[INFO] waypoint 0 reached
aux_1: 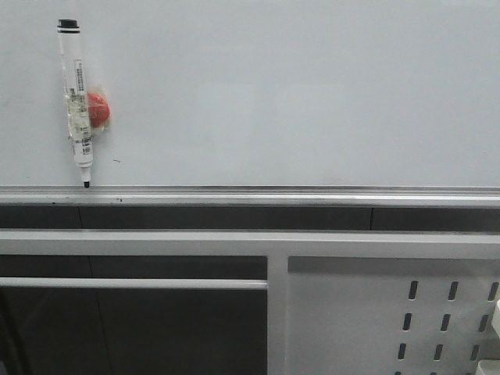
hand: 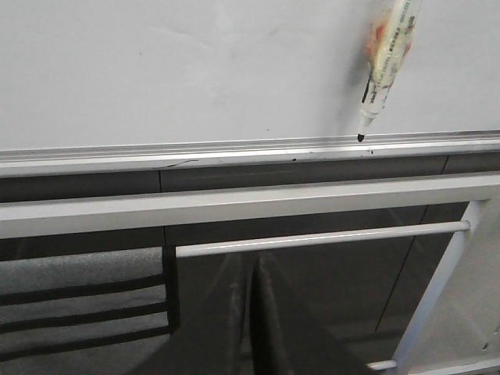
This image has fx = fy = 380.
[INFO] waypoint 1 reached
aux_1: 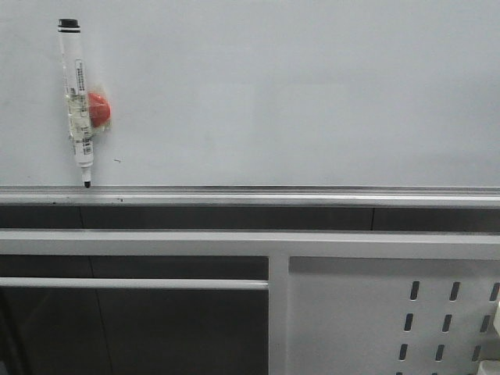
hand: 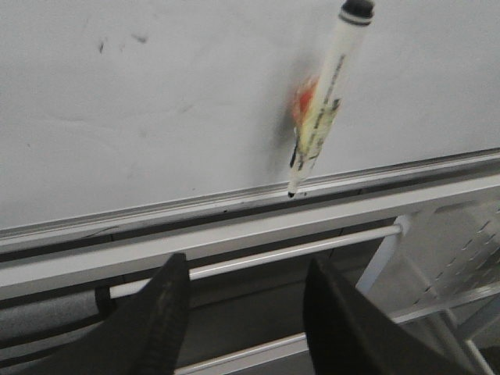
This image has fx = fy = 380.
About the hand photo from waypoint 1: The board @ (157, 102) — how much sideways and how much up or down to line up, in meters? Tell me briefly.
Approximately 0.05 metres to the left and 0.03 metres up.
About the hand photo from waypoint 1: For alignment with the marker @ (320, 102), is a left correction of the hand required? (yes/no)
no
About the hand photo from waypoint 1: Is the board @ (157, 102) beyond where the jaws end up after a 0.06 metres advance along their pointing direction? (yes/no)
yes
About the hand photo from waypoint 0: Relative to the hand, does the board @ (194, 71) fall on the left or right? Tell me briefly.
The board @ (194, 71)? left.
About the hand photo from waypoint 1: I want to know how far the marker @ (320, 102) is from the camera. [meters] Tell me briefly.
Maybe 0.21 metres.
